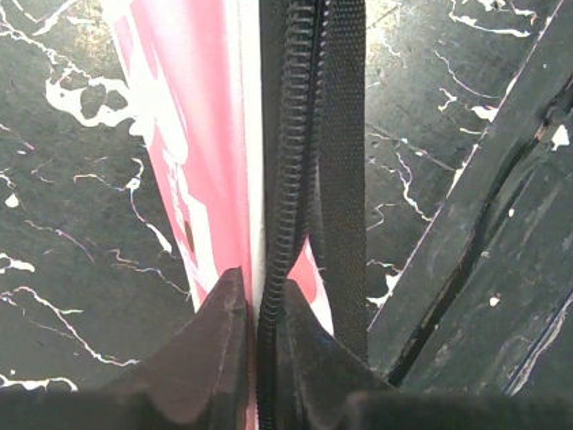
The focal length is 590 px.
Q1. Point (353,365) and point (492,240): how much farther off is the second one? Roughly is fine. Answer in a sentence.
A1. Depth difference is 24 centimetres.

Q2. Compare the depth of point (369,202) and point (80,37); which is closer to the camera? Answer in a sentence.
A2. It's point (80,37).

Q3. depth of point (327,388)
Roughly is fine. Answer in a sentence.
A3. It's roughly 8 centimetres from the lens.

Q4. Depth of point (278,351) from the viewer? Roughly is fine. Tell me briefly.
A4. Roughly 9 centimetres from the viewpoint.

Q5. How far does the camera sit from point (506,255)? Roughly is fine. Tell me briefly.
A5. 33 centimetres.

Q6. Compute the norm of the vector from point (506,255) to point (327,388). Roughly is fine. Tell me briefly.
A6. Close to 28 centimetres.

